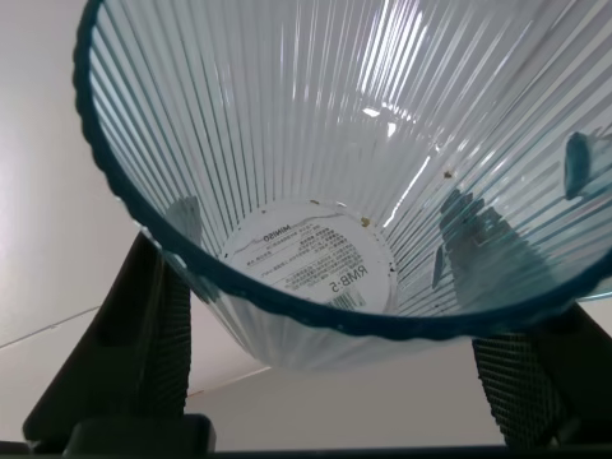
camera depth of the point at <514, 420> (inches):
3
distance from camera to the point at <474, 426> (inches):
26
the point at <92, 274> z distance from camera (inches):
16
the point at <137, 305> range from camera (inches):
3
